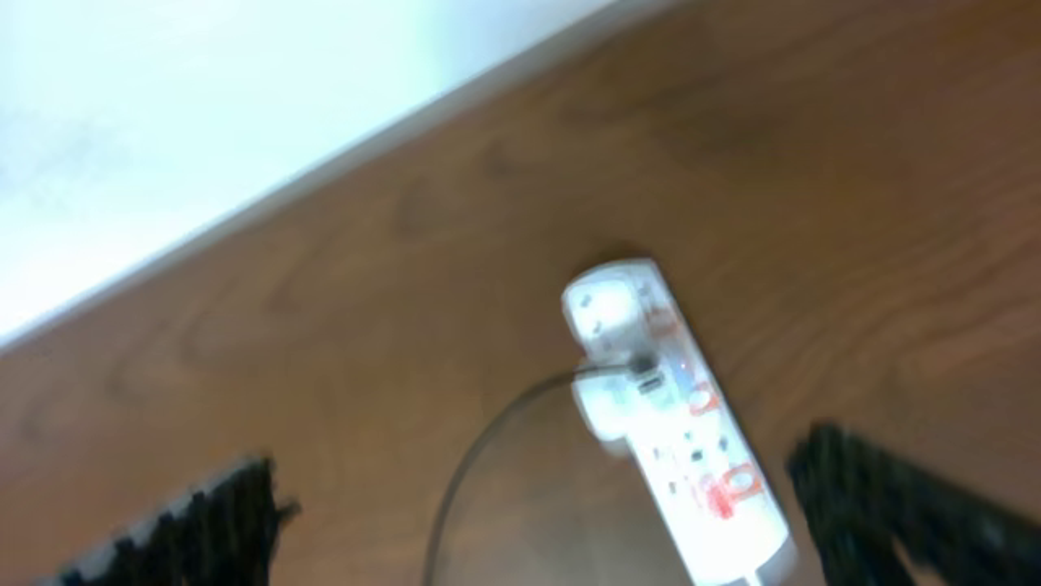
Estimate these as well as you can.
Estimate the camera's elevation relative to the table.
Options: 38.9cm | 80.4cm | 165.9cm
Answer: 38.9cm
